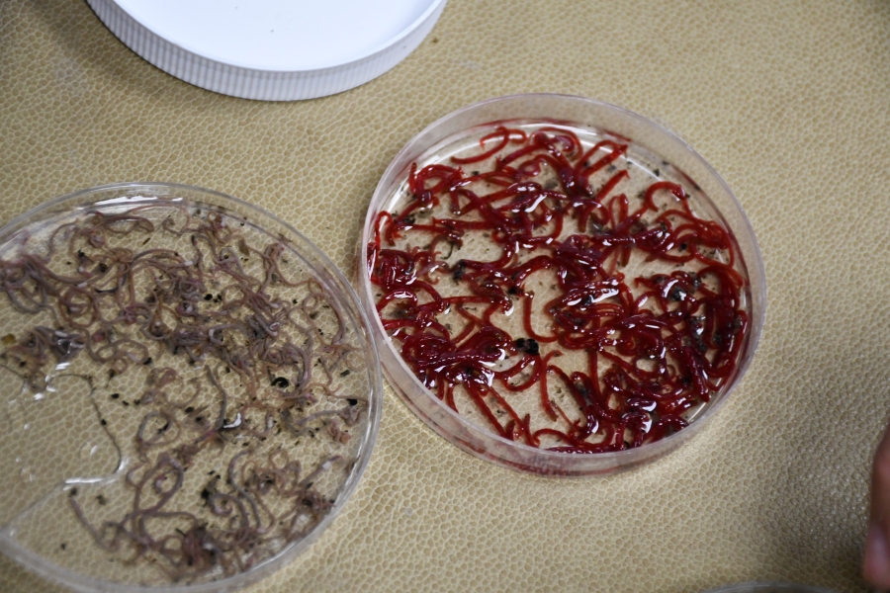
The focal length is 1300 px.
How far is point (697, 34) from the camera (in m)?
0.31
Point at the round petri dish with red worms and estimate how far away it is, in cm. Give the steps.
Position in the image: (561, 284)
Endpoints: (374, 198), (745, 370)
Size in the image = √((745 - 374)² + (370 - 198)²) = 409 px
True size ≈ 8.9 cm
Distance = focal length · true size / size in the image = 1300 · 8.9 / 409 = 28.3 cm
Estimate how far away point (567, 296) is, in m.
0.28
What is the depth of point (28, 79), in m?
0.28
